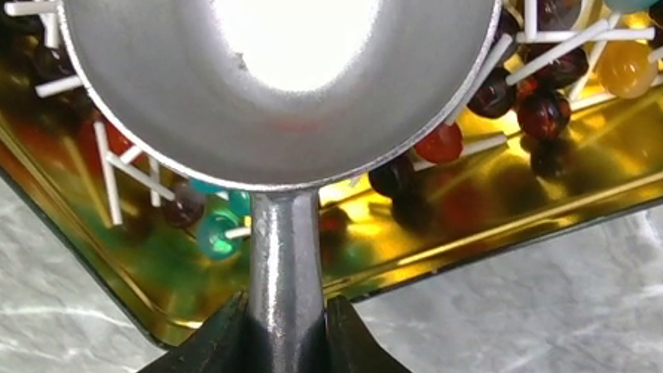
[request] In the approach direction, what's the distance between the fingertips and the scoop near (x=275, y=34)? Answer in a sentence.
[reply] For the fingertips to be even with the scoop near (x=275, y=34), the arm must advance 3.0cm.
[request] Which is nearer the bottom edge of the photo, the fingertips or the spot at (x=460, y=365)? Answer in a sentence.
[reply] The spot at (x=460, y=365) is nearer the bottom of the photo than the fingertips.
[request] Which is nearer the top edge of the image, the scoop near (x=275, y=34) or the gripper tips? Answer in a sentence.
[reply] The scoop near (x=275, y=34) is closer to the top edge than the gripper tips.
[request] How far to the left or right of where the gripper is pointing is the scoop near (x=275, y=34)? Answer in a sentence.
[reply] Lining my fingers up with the scoop near (x=275, y=34) takes a sideways move of 0.2cm left.
